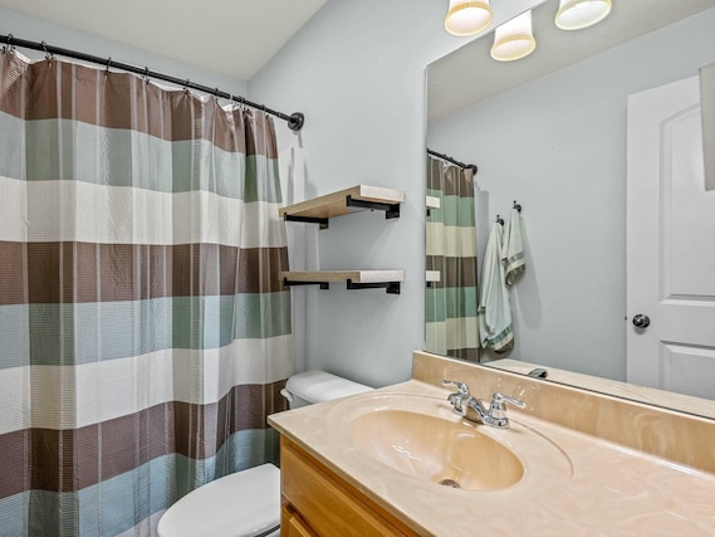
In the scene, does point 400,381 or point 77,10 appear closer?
point 400,381

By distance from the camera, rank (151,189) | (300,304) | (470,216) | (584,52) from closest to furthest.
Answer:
1. (584,52)
2. (470,216)
3. (151,189)
4. (300,304)

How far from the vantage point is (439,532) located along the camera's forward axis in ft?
1.75

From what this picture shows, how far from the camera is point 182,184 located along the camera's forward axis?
1.46 metres

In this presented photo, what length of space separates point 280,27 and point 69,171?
1222mm

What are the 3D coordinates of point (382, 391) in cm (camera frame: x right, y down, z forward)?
(8, 40, 115)

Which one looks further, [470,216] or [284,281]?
[284,281]

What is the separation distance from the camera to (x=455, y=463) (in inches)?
36.6

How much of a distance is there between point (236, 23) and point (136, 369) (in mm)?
1665

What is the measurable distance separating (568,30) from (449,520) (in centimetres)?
112

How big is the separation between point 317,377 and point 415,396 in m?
0.55

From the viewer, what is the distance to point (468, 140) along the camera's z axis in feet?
3.77

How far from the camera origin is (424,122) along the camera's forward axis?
123cm

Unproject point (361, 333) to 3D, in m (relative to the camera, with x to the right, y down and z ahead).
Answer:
(0.01, 0.27, 1.48)

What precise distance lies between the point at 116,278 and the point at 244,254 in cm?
51

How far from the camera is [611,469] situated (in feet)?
2.38

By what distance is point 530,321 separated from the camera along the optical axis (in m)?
1.01

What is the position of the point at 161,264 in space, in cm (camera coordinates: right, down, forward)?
(-80, -1, 140)

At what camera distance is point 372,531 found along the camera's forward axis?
2.15 feet

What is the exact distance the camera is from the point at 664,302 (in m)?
0.79

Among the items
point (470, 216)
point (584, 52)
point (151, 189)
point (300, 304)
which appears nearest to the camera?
point (584, 52)

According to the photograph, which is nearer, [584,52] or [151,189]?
[584,52]

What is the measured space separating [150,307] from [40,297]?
34 centimetres
